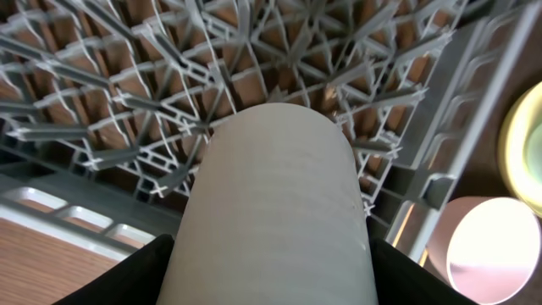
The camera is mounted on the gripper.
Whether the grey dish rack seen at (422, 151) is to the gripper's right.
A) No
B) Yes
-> B
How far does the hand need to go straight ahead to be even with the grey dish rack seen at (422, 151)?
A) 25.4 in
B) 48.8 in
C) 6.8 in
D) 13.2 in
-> C
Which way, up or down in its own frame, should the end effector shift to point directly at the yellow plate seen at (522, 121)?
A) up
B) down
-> B
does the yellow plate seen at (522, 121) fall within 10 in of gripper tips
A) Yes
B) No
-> B
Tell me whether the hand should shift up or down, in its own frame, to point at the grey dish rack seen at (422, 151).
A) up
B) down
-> B
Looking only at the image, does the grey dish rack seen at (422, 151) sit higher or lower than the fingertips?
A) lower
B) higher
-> B
